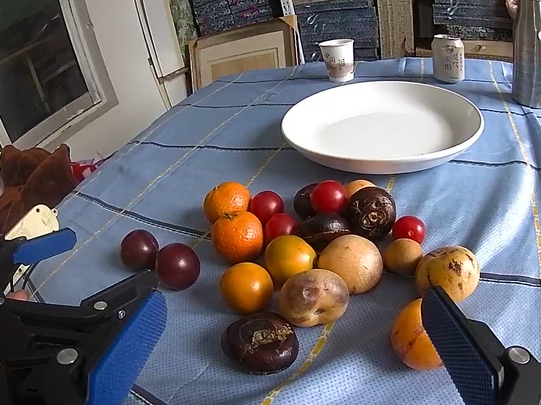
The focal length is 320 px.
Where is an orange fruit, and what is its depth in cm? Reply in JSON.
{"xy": [246, 284], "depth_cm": 20.2}
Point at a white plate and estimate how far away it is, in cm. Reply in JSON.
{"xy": [374, 125], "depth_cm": 40.4}
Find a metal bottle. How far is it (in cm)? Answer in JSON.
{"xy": [533, 31], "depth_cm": 32.8}
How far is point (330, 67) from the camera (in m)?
0.60
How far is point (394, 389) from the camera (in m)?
0.15
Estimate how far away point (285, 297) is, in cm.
18.4
